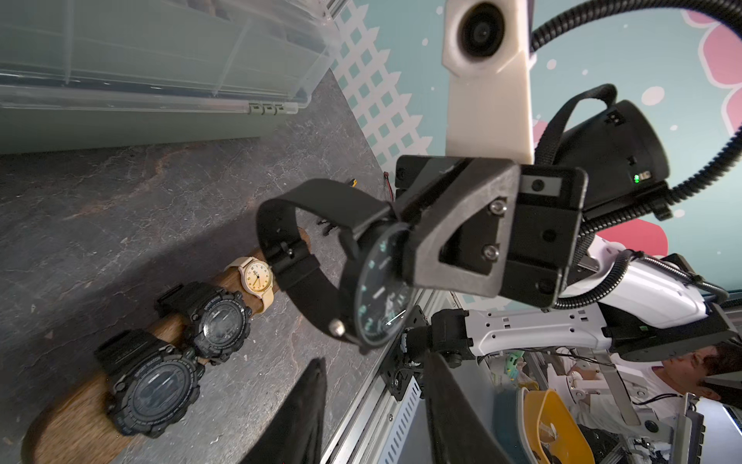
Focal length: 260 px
Query: After spinning the image a half circle, would the black watch at (x=153, y=374) lie right or left of centre?
(A) right
(B) left
Result: (A) right
Query: Switching sharp focus from the beige watch at (x=256, y=274) to the black watch at (x=153, y=374), should the focus distance move nearer or farther?
(A) nearer
(B) farther
Result: (A) nearer
Query: If you ran a tape measure from the lens to each object, which of the black watch at (x=153, y=374) or the beige watch at (x=256, y=274) would give the smaller reading?
(A) the black watch
(B) the beige watch
Result: (A) the black watch
Query: To put the beige watch at (x=256, y=274) at the image centre by turning the camera, should the camera turn right or left?
(A) left
(B) right
Result: (A) left
